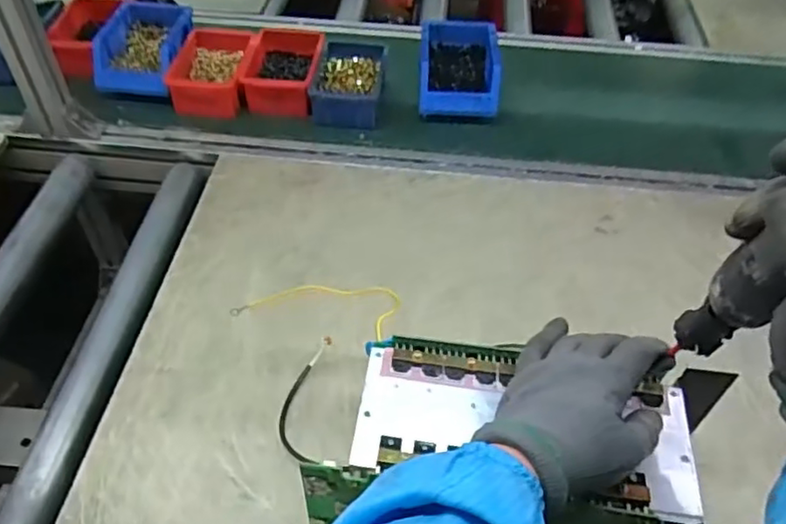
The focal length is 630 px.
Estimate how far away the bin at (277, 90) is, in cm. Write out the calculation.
Endpoints: (282, 28), (282, 116)
True span ≈ 12.6 cm
Span in the image = 116 - 28 = 88 px
Distance from the camera = focal length × true span / span in the image = 630 × 12.6 / 88 = 90.2 cm
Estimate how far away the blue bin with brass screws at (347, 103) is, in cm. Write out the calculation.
Endpoints: (347, 42), (347, 128)
True span ≈ 12.0 cm
Span in the image = 128 - 42 = 86 px
Distance from the camera = focal length × true span / span in the image = 630 × 12.0 / 86 = 87.9 cm
